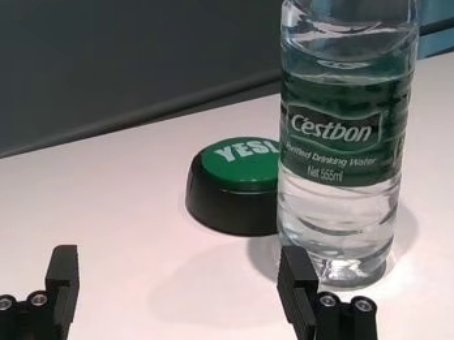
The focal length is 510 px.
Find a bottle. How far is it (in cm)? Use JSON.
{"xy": [348, 12], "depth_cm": 21.6}
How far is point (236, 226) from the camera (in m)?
0.32
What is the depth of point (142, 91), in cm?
101.1
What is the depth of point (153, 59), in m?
1.00
